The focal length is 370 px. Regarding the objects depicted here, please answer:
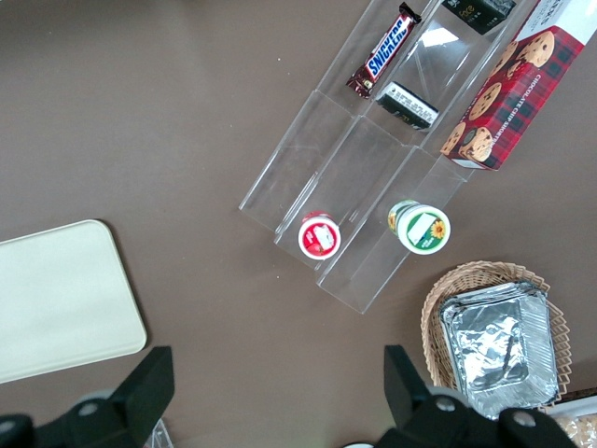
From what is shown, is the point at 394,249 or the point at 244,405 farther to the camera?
the point at 244,405

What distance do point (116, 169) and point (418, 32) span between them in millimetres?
495

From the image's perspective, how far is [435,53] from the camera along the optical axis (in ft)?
1.799

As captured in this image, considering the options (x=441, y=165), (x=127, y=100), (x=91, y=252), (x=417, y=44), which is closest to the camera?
(x=441, y=165)

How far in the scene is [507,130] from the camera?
0.426 m

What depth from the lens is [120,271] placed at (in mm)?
629

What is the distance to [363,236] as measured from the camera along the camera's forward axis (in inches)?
23.49

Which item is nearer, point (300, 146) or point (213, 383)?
point (300, 146)

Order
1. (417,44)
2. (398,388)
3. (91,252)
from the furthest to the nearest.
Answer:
(91,252), (417,44), (398,388)

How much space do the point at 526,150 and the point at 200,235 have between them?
0.537 m

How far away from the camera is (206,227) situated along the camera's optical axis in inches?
24.15

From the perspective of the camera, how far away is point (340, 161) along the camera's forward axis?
1.942ft

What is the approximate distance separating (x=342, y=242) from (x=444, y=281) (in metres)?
0.184

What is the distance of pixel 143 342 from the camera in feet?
2.154

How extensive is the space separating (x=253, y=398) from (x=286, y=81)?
1.789 ft

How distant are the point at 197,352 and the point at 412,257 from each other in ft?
1.340

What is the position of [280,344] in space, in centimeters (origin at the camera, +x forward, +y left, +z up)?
(64.7, 4.2, -21.6)

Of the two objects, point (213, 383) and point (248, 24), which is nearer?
point (248, 24)

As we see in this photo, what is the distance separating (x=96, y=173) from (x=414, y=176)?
0.495 m

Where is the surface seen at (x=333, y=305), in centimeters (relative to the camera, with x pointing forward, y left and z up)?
(63.4, -5.0, -14.5)

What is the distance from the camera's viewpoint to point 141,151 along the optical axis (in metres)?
0.593

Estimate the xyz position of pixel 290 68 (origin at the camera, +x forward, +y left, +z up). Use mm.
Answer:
(567, 21, 233)

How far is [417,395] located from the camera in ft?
0.348
